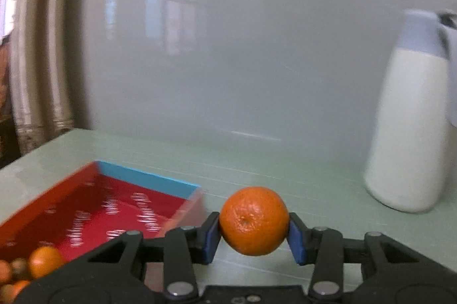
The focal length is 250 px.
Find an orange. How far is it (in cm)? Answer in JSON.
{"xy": [255, 216], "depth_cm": 11.7}
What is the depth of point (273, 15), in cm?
34.6
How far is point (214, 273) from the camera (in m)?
0.20
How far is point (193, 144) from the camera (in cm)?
46.9
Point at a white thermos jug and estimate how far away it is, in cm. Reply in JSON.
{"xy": [426, 84], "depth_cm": 21.6}
